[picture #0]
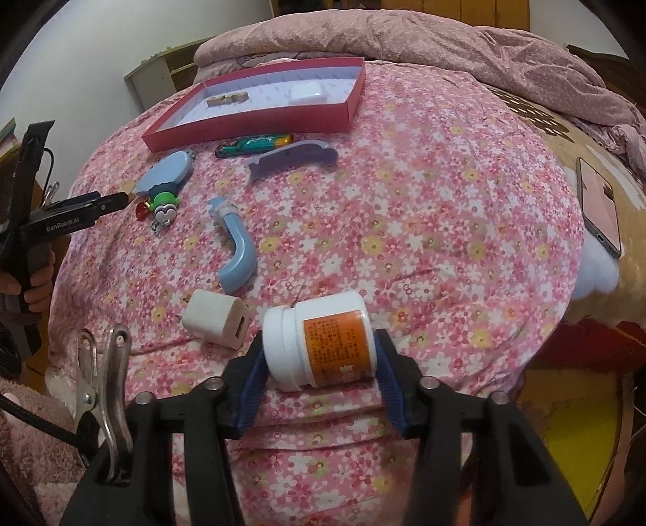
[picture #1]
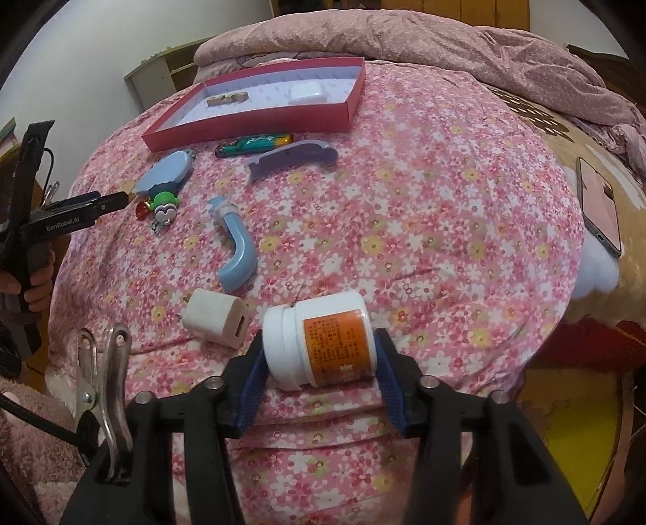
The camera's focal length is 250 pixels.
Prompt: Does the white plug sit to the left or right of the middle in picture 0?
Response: left

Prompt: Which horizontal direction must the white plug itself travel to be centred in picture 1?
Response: right

